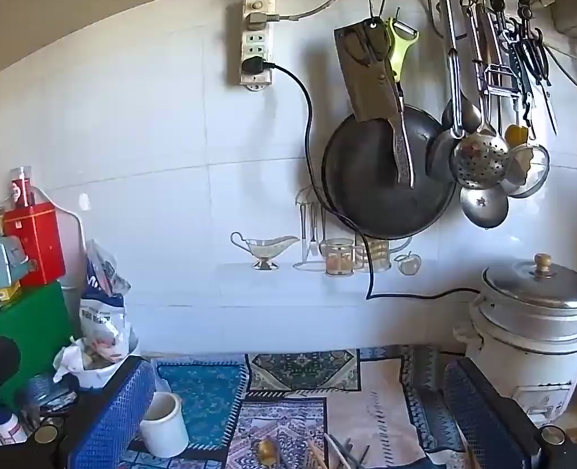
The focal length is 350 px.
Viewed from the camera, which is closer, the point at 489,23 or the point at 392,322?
the point at 489,23

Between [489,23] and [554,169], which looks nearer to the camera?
[489,23]

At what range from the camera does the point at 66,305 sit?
2.495 ft

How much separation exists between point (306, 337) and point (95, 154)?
623mm

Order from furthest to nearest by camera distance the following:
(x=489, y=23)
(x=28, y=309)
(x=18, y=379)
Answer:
1. (x=28, y=309)
2. (x=18, y=379)
3. (x=489, y=23)

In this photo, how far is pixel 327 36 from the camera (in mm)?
572

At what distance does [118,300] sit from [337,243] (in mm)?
450

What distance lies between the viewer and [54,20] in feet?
1.701

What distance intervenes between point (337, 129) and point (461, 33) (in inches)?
11.66

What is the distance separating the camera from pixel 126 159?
26.44 inches

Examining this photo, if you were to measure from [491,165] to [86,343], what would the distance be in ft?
3.007

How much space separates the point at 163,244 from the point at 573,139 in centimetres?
92.9

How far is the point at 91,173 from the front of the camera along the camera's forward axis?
68.7 centimetres

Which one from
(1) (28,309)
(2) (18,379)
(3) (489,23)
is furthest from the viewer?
(1) (28,309)

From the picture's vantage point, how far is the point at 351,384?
68.4 cm

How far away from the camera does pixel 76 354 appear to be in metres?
0.603

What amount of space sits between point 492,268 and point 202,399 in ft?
2.088

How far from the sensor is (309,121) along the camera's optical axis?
24.16 inches

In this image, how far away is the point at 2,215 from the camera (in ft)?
2.111

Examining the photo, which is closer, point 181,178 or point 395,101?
point 395,101

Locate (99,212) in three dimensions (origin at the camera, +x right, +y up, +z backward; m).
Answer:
(-0.431, 0.057, -0.706)

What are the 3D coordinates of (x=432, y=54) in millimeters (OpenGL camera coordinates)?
(268, 349, -553)

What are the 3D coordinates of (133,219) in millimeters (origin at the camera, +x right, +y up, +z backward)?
(-337, 37, -700)
